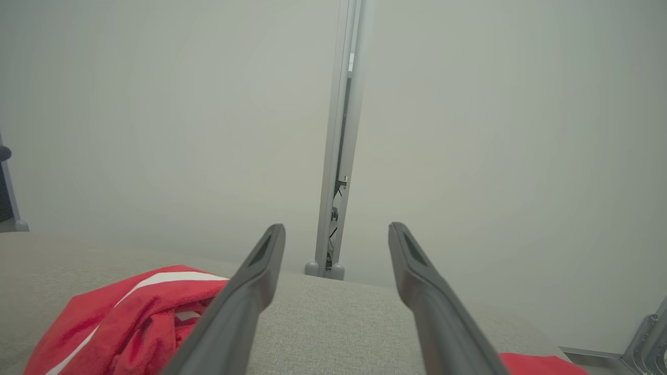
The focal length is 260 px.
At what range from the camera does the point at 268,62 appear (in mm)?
609

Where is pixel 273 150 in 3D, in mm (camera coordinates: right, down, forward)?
(-154, -150, 668)

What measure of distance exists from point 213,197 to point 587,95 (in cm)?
94.9

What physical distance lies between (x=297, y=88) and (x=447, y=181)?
1.431 ft

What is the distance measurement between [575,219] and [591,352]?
44.7cm

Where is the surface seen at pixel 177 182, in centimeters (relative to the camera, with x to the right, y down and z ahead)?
(-43.0, -7.2, 70.9)

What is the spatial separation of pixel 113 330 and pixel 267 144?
0.545m

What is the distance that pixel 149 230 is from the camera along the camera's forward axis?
75.4 cm

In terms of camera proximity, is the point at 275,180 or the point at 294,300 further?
the point at 275,180

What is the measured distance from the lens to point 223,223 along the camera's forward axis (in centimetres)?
73.3

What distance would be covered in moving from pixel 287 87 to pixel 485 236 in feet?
2.073

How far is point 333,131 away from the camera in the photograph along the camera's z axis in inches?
25.40

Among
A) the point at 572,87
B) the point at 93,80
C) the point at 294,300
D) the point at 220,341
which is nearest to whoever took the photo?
the point at 220,341

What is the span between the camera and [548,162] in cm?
60.3

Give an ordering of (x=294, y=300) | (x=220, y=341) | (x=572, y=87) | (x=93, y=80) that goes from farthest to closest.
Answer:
(x=93, y=80) > (x=572, y=87) > (x=294, y=300) > (x=220, y=341)

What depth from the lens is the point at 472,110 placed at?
59.2 cm

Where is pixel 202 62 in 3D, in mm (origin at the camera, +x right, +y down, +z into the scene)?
(-317, -356, 618)

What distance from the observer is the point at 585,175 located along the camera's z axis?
60.1 cm

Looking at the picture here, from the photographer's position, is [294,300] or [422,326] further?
[294,300]

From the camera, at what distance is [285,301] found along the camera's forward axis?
14.47 inches

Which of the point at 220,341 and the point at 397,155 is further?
the point at 397,155

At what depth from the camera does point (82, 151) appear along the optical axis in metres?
0.698

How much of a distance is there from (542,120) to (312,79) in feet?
1.788
